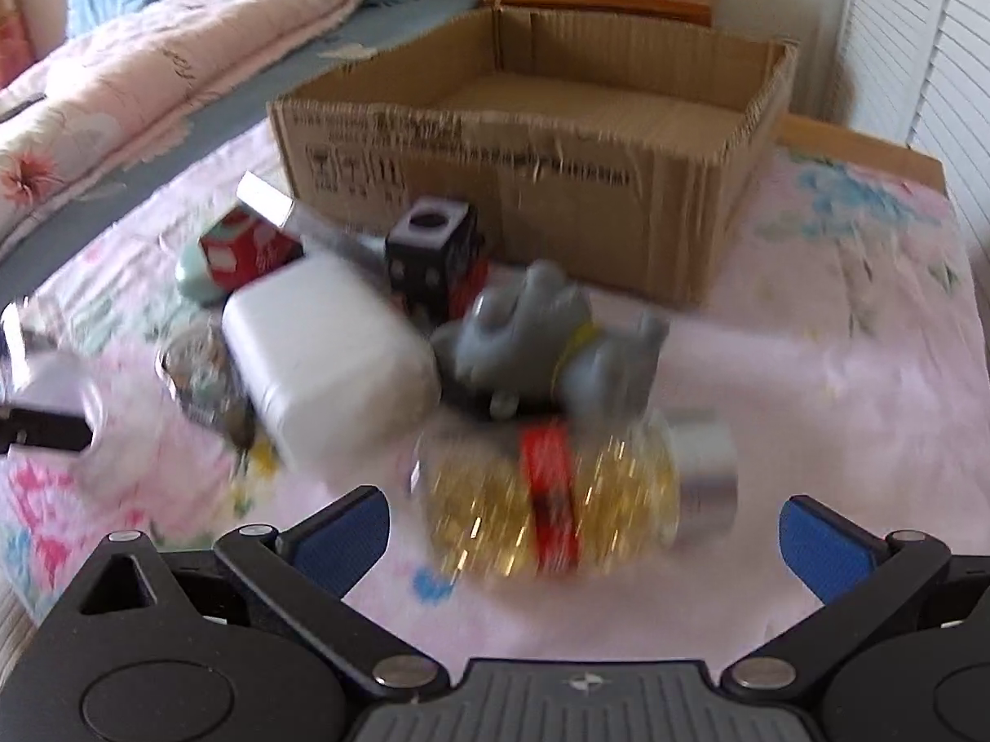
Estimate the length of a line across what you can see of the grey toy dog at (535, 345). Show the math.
Actual size: about 6.8 cm
Edges: (467, 312), (646, 401)
Size in pixels = sqrt((646 - 467)^2 + (401 - 312)^2) = 200 px
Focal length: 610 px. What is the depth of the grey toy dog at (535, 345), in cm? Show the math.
Distance = focal length * actual size / size in pixels = 610 * 6.8 / 200 = 20.7 cm
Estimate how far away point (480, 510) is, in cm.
16.1
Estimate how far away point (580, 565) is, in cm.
17.1
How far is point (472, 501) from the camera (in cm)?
16.2
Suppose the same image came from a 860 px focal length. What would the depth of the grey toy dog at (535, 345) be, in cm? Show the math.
Distance = focal length * actual size / size in pixels = 860 * 6.8 / 200 = 29.2 cm
